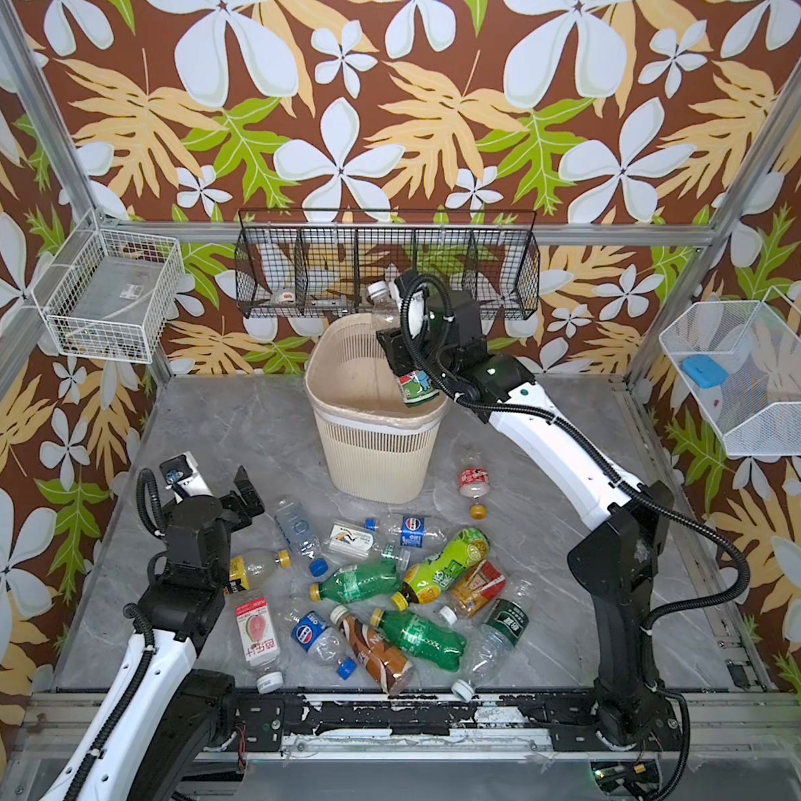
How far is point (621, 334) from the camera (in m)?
1.16
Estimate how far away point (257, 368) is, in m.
1.25
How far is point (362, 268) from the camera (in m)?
0.99
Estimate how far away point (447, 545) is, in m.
0.90
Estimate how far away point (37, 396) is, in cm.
78.7
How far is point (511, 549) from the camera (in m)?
0.94
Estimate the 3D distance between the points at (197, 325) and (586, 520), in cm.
94.2
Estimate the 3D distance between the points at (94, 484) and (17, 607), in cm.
26.5
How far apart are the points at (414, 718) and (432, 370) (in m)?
0.54
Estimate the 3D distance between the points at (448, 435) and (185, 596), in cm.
68.9
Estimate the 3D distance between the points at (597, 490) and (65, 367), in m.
0.88
